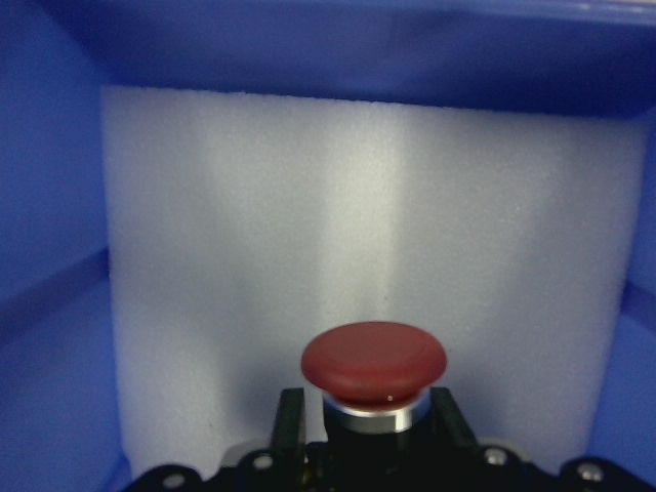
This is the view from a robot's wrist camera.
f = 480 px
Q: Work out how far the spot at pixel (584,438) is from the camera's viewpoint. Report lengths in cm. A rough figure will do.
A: 18
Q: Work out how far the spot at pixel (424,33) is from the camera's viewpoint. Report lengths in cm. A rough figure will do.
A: 12
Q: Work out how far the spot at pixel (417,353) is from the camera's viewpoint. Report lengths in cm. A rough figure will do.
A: 14
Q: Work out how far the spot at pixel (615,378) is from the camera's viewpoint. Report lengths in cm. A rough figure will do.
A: 16
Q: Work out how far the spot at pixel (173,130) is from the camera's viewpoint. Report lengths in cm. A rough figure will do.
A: 16
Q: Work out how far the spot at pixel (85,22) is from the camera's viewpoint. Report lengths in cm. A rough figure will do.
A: 12
